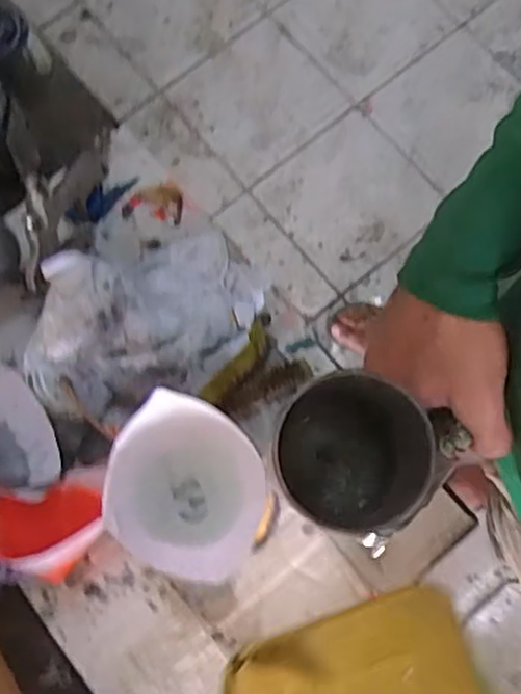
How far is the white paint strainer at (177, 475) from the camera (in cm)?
54.0
